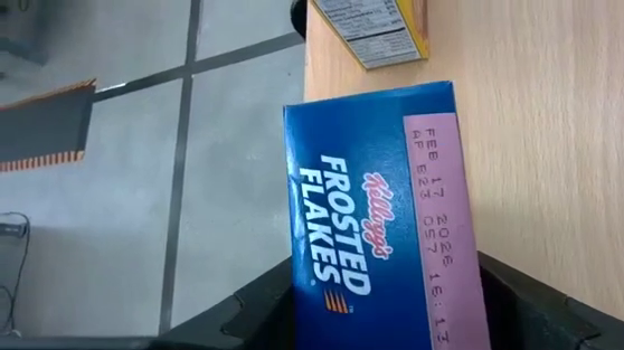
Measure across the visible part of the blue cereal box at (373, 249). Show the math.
Actual size: about 3.9 cm
Edge pixels: (293, 260), (473, 236)
Apparent size = sqrt((473 - 293)^2 + (260 - 236)^2) = 182 px
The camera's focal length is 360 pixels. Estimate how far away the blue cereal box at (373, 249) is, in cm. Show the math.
Depth = focal length * actual size / apparent size = 360 * 3.9 / 182 = 7.7 cm
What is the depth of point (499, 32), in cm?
19.9
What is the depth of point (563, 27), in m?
0.186
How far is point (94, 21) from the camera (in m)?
2.275
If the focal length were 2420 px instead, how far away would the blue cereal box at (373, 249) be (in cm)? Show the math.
Depth = focal length * actual size / apparent size = 2420 * 3.9 / 182 = 51.9 cm
